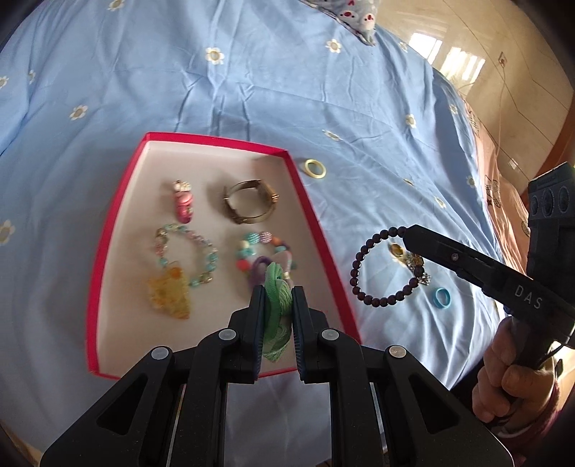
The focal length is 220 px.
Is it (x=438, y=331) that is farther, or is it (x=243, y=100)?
(x=243, y=100)

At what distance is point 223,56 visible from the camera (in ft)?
1.161

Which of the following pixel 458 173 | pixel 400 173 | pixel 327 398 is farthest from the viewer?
pixel 458 173

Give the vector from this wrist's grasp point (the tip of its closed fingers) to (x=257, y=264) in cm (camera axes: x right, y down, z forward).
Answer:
(-1.8, -0.9, 7.0)

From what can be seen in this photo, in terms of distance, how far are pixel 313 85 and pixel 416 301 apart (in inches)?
20.44

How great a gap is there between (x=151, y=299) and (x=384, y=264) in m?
0.261

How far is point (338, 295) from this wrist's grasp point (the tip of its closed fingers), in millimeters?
92

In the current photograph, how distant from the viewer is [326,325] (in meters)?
0.087

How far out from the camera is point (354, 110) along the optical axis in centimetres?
49.5

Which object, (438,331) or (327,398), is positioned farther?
(438,331)

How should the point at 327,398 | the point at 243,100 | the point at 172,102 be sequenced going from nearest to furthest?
the point at 327,398, the point at 172,102, the point at 243,100

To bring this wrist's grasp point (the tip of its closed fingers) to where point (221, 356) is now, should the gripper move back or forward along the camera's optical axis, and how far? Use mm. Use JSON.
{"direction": "back", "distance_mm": 64}

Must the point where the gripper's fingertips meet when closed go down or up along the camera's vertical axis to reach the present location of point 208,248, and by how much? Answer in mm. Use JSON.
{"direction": "up", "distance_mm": 24}

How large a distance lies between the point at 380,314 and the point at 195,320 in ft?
0.602

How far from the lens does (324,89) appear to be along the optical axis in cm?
46.6

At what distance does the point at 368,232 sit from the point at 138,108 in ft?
1.590

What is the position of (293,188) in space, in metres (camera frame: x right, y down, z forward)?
(0.022, -0.064, 0.288)

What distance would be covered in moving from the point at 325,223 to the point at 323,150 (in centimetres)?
17.3

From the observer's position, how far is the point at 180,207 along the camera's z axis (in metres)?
0.208

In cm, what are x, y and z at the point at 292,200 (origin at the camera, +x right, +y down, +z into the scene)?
(1.9, -4.5, 27.9)

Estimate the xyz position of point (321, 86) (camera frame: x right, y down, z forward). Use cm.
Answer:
(11.3, -38.1, 46.2)

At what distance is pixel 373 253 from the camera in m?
0.271

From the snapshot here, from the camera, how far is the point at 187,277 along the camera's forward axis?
0.588 feet

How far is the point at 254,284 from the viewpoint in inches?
7.69

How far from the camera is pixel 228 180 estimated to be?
0.272 metres

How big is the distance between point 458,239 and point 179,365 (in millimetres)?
547
